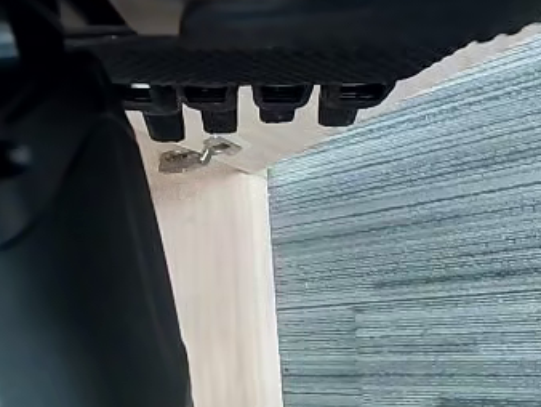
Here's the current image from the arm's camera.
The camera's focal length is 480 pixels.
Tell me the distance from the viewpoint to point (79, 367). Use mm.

Maybe 53 mm.

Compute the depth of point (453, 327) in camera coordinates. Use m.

The depth is 0.57 m.

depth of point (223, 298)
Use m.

The depth is 0.67 m.

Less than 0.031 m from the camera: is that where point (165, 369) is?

no

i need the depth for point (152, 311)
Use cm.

Its depth is about 6 cm.

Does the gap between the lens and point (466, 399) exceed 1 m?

no

